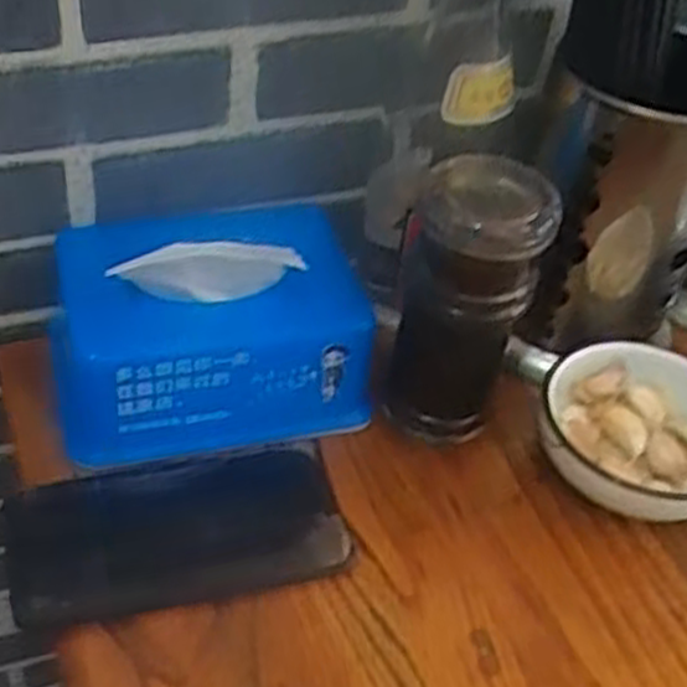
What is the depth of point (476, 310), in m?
0.44
